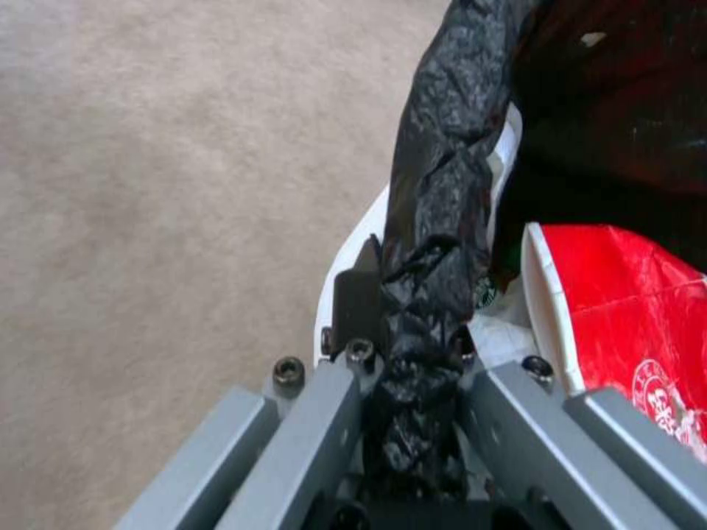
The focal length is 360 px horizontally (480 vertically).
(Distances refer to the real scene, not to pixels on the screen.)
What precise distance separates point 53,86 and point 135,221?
0.24m

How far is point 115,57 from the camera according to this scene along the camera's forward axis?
60.9 centimetres

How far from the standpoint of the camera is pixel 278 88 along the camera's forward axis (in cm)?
70.2

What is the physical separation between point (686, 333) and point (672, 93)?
9.5 centimetres

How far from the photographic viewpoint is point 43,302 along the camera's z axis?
1.328 feet

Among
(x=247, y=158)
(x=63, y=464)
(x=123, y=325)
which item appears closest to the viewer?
(x=63, y=464)

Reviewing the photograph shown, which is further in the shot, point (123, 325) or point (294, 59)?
point (294, 59)

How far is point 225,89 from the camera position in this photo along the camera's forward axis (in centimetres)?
65.6

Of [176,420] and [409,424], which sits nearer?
[409,424]

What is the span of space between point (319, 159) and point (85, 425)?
44.1 centimetres

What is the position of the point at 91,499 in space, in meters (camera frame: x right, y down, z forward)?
(-0.256, 0.173, 0.350)

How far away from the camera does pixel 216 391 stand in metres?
0.42

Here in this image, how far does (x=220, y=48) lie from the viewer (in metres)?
0.70

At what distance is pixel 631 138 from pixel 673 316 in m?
0.08

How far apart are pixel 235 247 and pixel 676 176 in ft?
1.52

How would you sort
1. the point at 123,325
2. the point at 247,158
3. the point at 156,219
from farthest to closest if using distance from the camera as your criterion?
the point at 247,158, the point at 156,219, the point at 123,325

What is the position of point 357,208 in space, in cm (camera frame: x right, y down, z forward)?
(0.8, -7.2, 62.4)

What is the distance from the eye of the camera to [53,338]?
39.3 centimetres

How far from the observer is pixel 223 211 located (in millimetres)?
528

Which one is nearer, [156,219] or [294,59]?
[156,219]

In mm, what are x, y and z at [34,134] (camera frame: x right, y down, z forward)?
(-443, -136, 496)

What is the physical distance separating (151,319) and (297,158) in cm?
30.9

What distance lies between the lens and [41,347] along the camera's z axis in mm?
386
